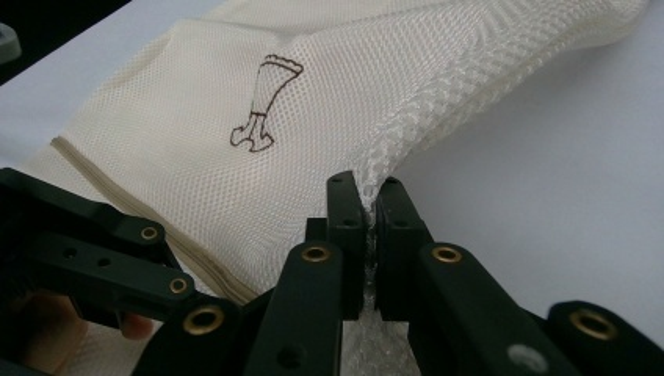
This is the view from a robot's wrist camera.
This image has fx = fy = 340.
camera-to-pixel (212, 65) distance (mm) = 303
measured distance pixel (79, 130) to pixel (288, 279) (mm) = 337
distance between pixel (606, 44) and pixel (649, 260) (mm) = 150
